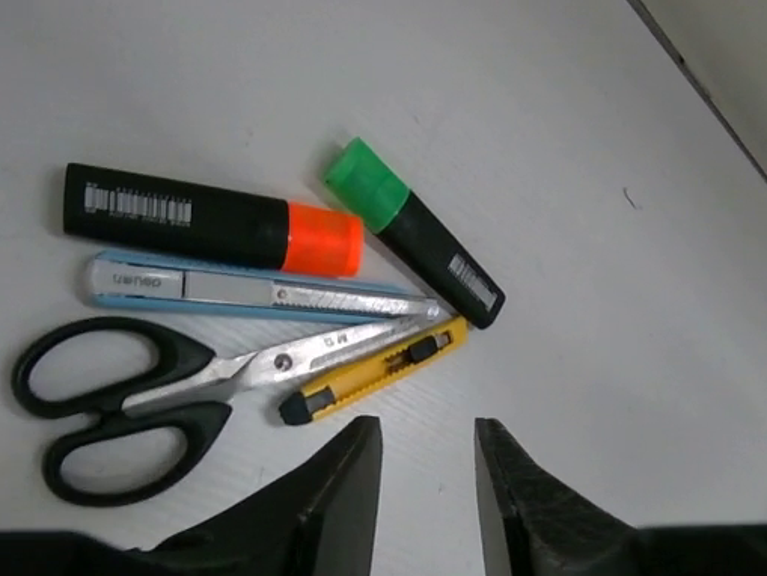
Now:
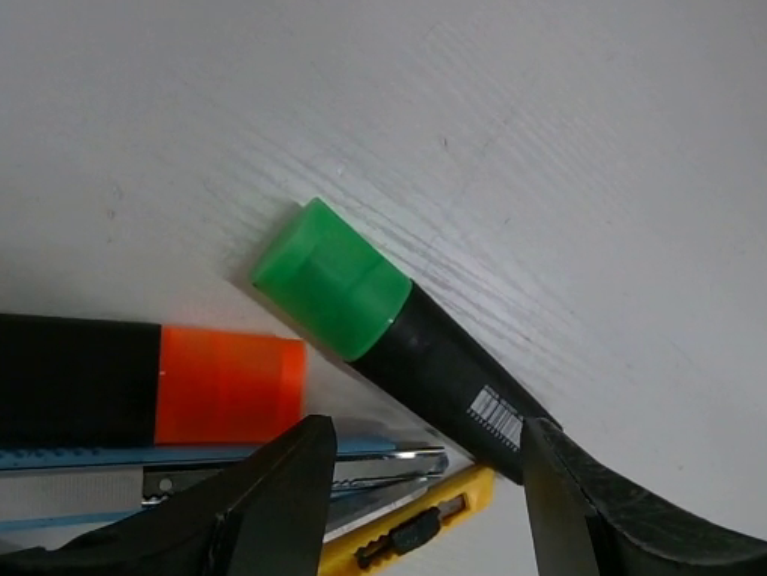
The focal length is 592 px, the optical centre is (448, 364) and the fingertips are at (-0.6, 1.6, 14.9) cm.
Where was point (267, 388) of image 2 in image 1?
[343, 245]
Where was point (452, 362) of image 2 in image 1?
[435, 238]
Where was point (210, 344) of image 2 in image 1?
[313, 216]
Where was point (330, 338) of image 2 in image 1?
[366, 220]
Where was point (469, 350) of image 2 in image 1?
[445, 234]
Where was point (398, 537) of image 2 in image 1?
[413, 350]
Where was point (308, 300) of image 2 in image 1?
[353, 194]
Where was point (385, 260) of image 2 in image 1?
[393, 174]
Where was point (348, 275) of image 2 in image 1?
[374, 181]
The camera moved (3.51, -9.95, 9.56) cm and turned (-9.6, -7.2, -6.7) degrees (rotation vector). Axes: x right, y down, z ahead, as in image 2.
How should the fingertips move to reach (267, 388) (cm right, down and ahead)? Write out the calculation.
In image 1: (343, 245)
Lens distortion: small
With the camera's turn undone = (343, 245) rotated by (9.6, 7.2, 6.7) degrees = (436, 132)
Disparity in y = 132 - 388 = -256 px
Pixels from centre = 132 - 364 = -232 px
Depth = (focal length * move down - pixels from centre * move ahead) / disparity = (592 * (-9.95) - (-232) * 9.56) / (-256) = (-5890.4 - (-2217.92)) / (-256) = -3672.48 / (-256) = 14.3 cm
Right of the camera = (x - centre x) * depth / focal length = (267 - 448) * 14.3 / 592 = -4.4 cm
Down from the camera = (y - centre y) * depth / focal length = (388 - 364) * 14.3 / 592 = 0.6 cm
From the fingertips = (right, down, depth) - fingertips = (-4.4, 0.6, 14.3) - (-0.6, 1.6, 14.9) = (-3.8, -1.0, -0.6) cm
Between the fingers? maybe
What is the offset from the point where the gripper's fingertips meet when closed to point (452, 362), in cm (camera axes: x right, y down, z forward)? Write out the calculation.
In image 1: (435, 238)
Lens distortion: small
With the camera's turn undone = (435, 238) rotated by (9.6, 7.2, 6.7) degrees = (533, 132)
Disparity in y = 132 - 362 = -230 px
Pixels from centre = 132 - 364 = -232 px
Depth = (focal length * move down - pixels from centre * move ahead) / disparity = (592 * (-9.95) - (-232) * 9.56) / (-230) = (-5890.4 - (-2217.92)) / (-230) = -3672.48 / (-230) = 16.0 cm
Right of the camera = (x - centre x) * depth / focal length = (452 - 448) * 16.0 / 592 = 0.1 cm
Down from the camera = (y - centre y) * depth / focal length = (362 - 364) * 16.0 / 592 = -0.1 cm
From the fingertips = (right, down, depth) - fingertips = (0.1, -0.1, 16.0) - (-0.6, 1.6, 14.9) = (0.7, -1.7, 1.1) cm
Between the fingers? no
